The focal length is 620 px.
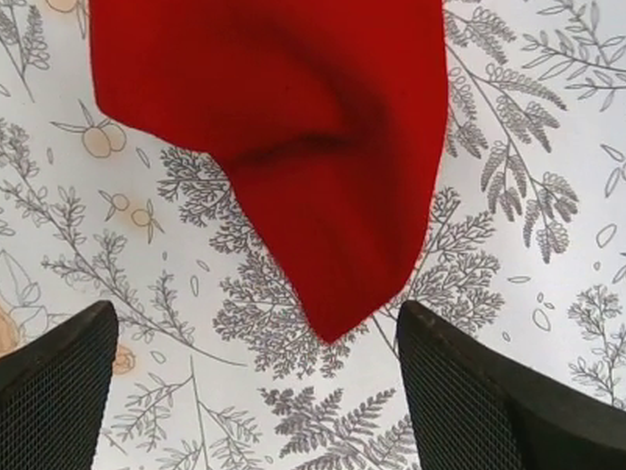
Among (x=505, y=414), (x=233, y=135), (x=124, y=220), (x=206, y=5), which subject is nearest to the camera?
(x=505, y=414)

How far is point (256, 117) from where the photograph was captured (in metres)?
0.189

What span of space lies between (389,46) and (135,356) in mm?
155

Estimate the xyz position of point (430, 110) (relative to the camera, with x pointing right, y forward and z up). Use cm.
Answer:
(3.4, 18.4, 3.7)

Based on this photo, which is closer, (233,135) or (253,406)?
(233,135)

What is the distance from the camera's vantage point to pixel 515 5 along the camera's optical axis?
0.180m

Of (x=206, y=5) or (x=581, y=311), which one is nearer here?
(x=206, y=5)

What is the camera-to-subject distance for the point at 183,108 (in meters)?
0.189

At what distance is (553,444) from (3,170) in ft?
0.636

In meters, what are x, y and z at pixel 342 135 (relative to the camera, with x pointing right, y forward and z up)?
(0.009, 0.191, 0.031)

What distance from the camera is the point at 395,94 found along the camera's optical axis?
0.179 m

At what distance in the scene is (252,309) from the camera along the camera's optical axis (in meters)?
0.232

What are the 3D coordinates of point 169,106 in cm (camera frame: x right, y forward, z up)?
(-4.5, 18.9, 4.0)

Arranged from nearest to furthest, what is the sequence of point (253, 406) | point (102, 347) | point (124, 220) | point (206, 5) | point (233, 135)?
1. point (102, 347)
2. point (206, 5)
3. point (233, 135)
4. point (124, 220)
5. point (253, 406)

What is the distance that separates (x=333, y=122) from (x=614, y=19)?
0.279ft

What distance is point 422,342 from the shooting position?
12.9 centimetres

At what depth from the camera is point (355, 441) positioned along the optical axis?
0.265 m

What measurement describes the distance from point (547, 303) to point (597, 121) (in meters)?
0.069

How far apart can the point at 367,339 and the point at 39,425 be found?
15.8 centimetres

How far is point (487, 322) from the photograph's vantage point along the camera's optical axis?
9.23 inches

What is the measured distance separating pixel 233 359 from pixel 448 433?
0.146 metres

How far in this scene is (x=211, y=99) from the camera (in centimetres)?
18.6

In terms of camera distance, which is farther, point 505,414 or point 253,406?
point 253,406
